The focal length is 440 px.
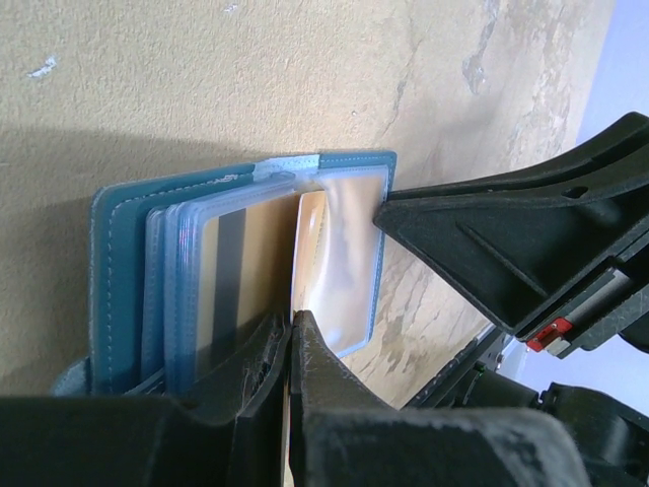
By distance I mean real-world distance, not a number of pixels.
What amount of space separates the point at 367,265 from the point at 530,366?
59.4 centimetres

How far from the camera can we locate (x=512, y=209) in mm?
184

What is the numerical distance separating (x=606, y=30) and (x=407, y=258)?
42.6 centimetres

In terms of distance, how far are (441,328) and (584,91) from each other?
344 millimetres

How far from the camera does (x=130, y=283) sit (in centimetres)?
11.0

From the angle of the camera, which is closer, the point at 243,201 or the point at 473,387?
the point at 243,201

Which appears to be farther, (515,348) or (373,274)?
(515,348)

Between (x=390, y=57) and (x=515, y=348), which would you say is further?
(x=515, y=348)

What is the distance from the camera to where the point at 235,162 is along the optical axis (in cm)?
14.1

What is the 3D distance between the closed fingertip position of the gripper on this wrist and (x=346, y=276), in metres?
0.056

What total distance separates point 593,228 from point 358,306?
0.346ft

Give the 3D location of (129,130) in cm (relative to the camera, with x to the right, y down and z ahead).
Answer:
(-5.1, -2.9, 11.2)

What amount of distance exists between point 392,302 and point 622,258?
127 mm

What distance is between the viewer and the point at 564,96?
0.438m

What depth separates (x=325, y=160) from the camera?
17.3 cm

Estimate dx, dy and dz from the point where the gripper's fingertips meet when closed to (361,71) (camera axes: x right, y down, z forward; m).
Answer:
(0.026, -0.096, 0.031)

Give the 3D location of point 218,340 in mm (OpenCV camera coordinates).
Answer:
(-30, 28, 124)

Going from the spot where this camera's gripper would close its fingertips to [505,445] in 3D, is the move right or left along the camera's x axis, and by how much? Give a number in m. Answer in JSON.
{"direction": "right", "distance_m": 0.024}

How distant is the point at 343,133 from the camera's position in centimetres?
18.2

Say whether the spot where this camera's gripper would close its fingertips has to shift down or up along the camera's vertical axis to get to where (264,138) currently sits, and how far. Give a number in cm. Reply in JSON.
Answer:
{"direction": "up", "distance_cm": 6.2}

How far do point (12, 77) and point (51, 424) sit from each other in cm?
8.9

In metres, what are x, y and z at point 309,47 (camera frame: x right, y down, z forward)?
(-0.005, -0.069, 0.152)

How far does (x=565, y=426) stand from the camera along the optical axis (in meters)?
0.349

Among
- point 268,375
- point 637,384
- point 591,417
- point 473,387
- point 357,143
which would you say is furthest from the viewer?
point 637,384

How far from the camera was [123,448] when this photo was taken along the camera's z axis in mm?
30

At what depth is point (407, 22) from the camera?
7.62 inches

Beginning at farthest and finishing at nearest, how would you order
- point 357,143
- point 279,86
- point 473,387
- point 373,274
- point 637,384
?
point 637,384
point 473,387
point 373,274
point 357,143
point 279,86
